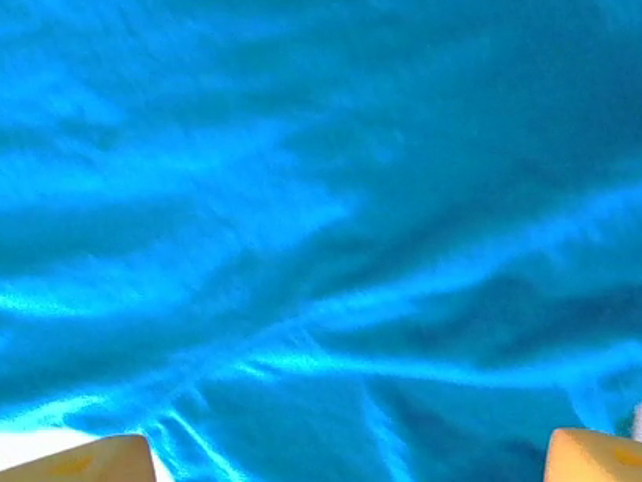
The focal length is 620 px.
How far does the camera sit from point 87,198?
0.700 ft

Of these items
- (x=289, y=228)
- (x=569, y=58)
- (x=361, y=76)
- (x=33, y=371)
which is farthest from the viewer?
(x=33, y=371)

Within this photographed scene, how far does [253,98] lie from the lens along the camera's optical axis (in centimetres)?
17.3

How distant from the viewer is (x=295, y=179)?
0.18 m

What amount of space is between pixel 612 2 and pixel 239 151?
105 millimetres

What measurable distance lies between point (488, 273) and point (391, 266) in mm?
26

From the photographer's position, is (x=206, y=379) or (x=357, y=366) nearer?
(x=357, y=366)

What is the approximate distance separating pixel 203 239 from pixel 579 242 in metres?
0.11

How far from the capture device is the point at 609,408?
6.13 inches

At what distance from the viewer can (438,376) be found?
6.85 inches

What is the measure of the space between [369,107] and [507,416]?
0.10 meters

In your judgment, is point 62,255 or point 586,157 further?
point 62,255

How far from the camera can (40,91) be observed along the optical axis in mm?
205

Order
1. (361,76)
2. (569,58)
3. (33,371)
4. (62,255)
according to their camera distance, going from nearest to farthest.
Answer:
(569,58) → (361,76) → (62,255) → (33,371)

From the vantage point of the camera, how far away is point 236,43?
16.9 centimetres

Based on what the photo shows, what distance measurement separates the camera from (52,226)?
224 millimetres

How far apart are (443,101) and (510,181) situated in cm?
2.6

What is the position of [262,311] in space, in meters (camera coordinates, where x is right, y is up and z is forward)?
(-0.018, -0.022, 0.194)

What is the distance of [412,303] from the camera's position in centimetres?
16.8

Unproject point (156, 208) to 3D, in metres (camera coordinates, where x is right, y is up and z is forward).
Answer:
(-0.054, 0.011, 0.202)

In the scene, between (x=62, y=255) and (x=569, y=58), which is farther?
(x=62, y=255)

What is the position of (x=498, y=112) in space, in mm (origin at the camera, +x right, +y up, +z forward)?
(43, 31, 147)

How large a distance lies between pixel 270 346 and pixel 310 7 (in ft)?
0.33
